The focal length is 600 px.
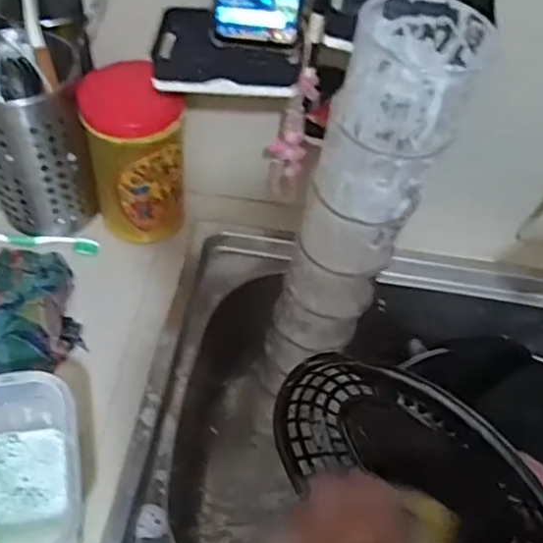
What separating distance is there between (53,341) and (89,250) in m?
0.132

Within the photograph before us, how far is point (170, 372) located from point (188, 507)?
0.168 m

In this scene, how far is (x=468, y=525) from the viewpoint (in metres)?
0.433

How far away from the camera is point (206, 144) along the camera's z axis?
727 millimetres

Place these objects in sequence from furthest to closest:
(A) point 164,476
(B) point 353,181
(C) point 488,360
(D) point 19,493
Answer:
1. (C) point 488,360
2. (A) point 164,476
3. (D) point 19,493
4. (B) point 353,181

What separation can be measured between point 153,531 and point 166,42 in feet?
1.433

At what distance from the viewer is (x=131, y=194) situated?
0.616 meters

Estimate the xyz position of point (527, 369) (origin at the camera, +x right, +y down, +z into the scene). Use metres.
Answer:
(0.284, 0.116, 0.703)

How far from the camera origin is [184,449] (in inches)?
26.21

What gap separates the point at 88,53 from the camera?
61.5 centimetres

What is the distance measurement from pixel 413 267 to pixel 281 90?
28.1cm

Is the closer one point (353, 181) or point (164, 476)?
point (353, 181)

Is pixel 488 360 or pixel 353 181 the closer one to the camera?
pixel 353 181

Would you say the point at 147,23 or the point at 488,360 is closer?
the point at 147,23

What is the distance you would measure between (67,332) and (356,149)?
0.348 m

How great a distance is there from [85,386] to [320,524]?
0.883ft

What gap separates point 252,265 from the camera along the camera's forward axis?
2.333ft

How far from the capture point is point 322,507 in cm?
41.4

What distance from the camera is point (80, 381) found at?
21.77 inches

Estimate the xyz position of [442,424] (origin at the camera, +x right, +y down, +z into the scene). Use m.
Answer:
(0.121, 0.113, 0.439)

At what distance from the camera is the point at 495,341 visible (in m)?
0.739

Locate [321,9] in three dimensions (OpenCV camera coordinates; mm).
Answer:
(35, -204, 510)

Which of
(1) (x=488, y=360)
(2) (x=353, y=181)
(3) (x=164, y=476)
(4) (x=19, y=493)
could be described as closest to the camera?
(2) (x=353, y=181)
